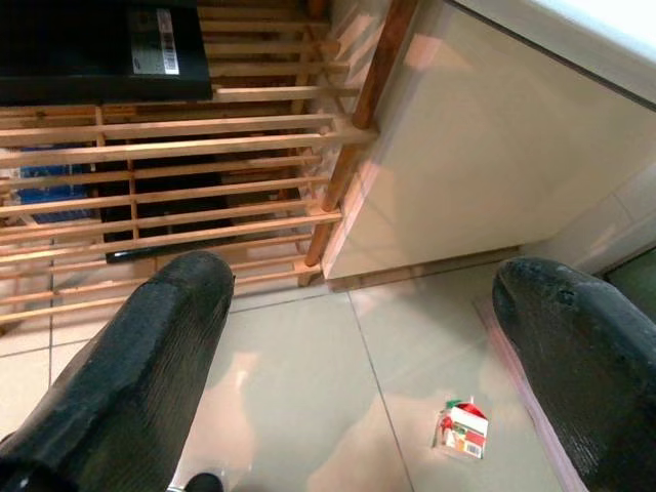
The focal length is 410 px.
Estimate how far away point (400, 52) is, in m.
0.390
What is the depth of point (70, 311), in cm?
70.1
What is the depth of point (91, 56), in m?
0.402
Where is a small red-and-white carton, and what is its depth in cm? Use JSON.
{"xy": [461, 428], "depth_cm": 77.7}
